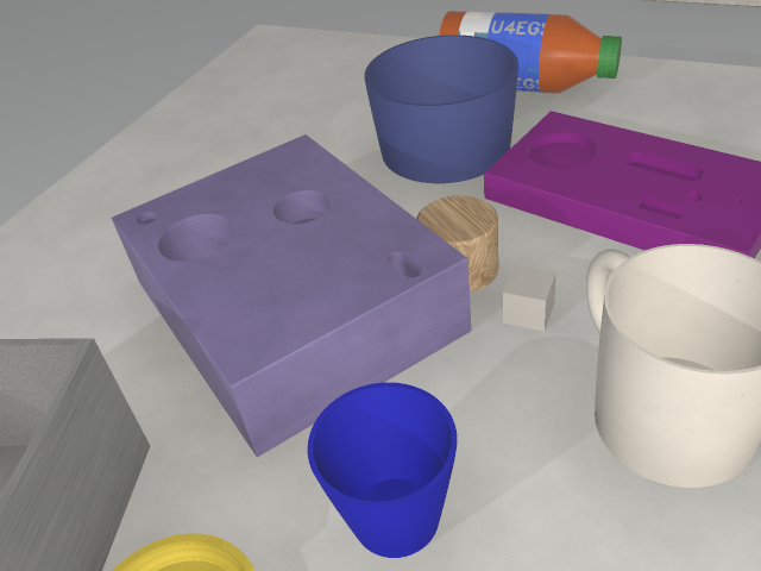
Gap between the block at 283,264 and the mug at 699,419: 6 cm
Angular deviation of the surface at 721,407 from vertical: 0 deg
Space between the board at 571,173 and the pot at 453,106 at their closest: 1 cm
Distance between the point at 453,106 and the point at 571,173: 8 cm
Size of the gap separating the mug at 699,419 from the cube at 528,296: 2 cm
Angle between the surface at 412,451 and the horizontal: 79 deg
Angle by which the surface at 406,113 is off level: 86 deg
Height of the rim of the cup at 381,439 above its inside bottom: 5 cm
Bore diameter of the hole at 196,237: 4 cm
